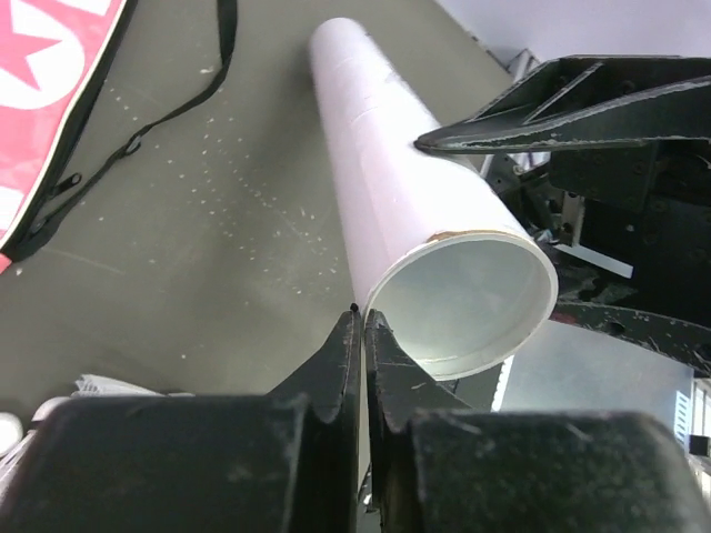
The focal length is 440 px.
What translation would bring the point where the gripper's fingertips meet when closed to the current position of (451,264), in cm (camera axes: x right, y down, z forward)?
(3.2, -2.0, 1.0)

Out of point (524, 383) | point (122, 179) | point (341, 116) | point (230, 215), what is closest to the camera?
point (341, 116)

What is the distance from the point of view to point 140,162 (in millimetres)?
351

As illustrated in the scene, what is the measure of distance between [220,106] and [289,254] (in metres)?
0.15

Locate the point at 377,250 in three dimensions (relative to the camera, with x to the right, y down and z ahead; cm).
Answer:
(0.5, -0.5, 13.7)

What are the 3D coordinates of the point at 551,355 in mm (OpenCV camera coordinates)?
(239, 111, 543)

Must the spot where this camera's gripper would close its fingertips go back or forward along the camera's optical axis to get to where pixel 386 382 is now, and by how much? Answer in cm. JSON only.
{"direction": "back", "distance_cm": 6.3}

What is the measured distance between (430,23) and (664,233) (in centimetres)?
50.5

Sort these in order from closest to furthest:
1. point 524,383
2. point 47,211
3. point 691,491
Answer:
point 691,491 → point 47,211 → point 524,383

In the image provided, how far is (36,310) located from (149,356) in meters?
0.08

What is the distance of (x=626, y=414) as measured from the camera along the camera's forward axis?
0.109 ft

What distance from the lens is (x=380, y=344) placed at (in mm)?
110

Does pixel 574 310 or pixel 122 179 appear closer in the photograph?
pixel 574 310

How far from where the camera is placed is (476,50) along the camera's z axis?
61.0cm

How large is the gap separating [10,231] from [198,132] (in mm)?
163

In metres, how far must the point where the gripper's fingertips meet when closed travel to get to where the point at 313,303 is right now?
0.26

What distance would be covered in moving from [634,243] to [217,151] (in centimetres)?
33.1

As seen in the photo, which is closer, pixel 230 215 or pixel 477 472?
pixel 477 472

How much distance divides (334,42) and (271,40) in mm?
129

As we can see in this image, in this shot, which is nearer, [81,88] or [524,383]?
[81,88]

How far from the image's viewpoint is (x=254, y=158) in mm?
403

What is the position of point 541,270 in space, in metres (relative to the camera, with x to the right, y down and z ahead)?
(0.058, 0.001, 0.138)

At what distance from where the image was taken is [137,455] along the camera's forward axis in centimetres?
3.2

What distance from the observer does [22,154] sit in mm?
295

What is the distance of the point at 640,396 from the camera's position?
2.034ft

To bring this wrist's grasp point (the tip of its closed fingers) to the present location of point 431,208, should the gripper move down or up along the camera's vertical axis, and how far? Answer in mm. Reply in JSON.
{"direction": "up", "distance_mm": 38}

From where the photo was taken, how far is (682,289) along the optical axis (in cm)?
17.3
